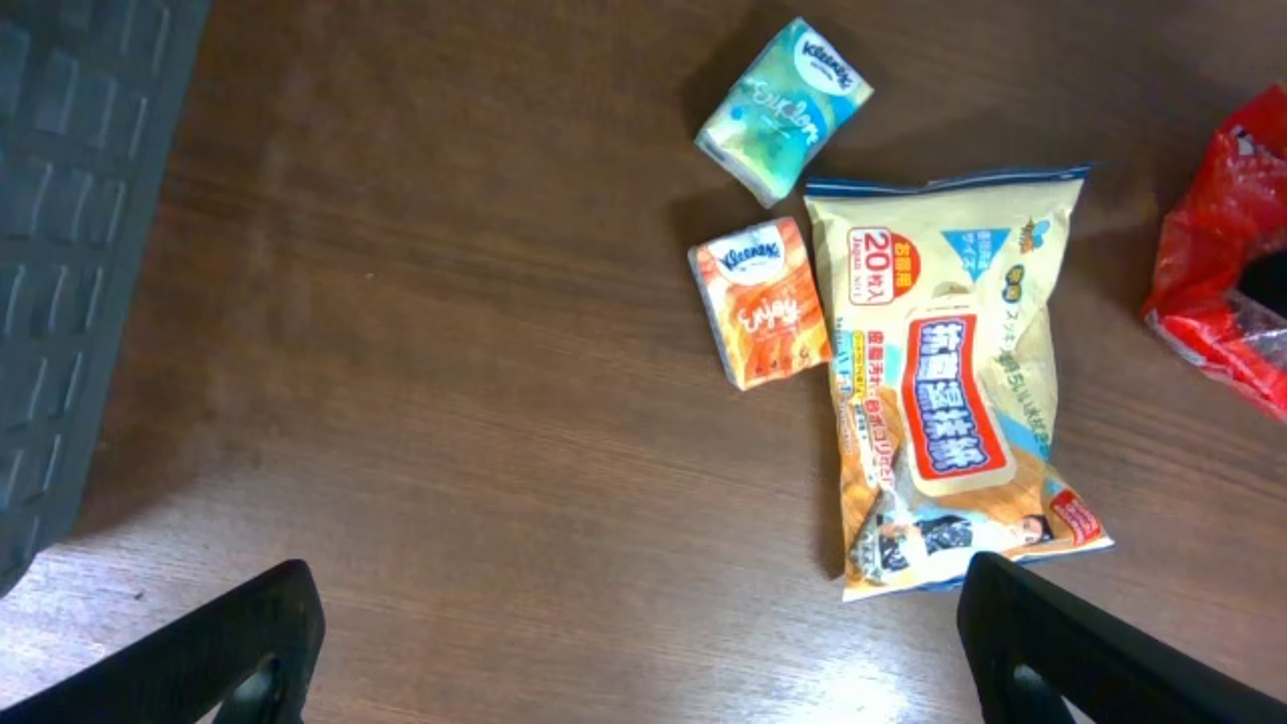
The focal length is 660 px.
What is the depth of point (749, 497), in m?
0.354
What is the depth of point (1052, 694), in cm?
8.1
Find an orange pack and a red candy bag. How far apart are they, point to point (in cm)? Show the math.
Orange pack: pixel (753, 272), depth ≈ 31.1 cm
Red candy bag: pixel (1221, 248), depth ≈ 33.1 cm
Difference across the image ≈ 24.5 cm
Depth difference = 33.1 - 31.1 = 2.0 cm
Straight-line distance = √(difference across the image² + depth difference²) = √(24.5² + 2.0²) = 24.6 cm
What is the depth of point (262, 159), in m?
0.313
